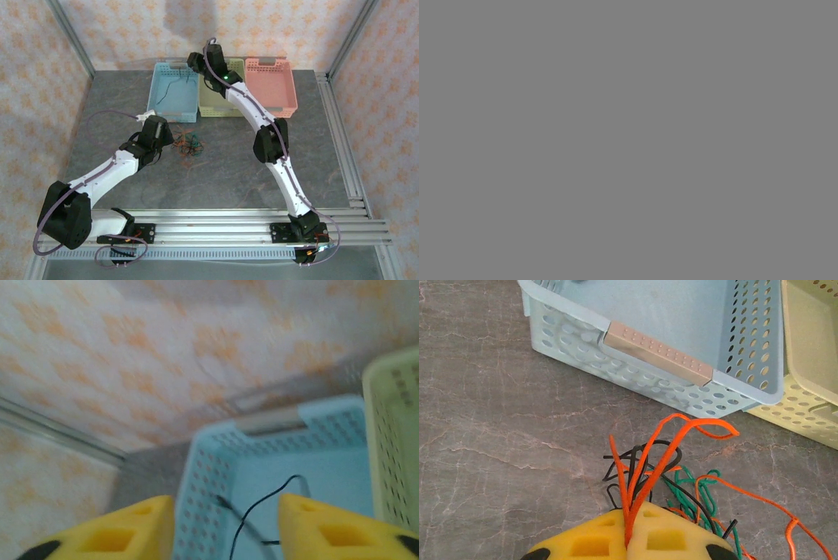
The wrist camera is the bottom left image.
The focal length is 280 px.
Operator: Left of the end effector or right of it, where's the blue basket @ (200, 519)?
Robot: Left.
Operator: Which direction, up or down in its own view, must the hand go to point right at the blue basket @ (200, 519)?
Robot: Down.
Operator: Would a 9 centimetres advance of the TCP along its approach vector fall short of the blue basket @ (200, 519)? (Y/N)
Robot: Y.
